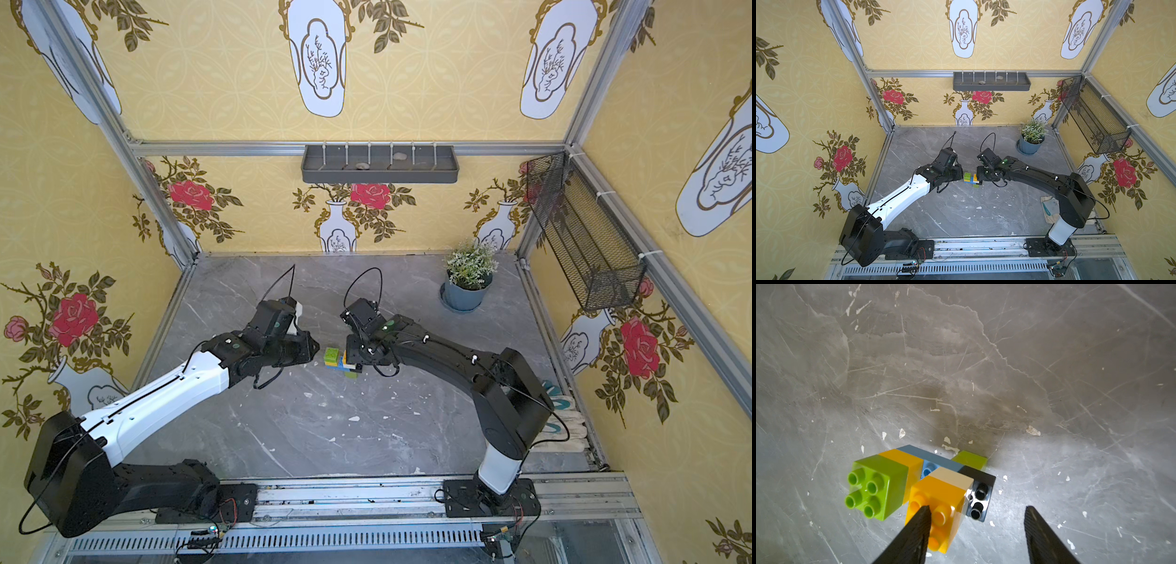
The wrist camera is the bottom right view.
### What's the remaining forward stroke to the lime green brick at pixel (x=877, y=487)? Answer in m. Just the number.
0.012

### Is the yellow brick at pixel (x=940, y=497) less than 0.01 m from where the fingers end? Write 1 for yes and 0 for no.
0

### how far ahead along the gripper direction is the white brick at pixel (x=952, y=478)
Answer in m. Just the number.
0.024

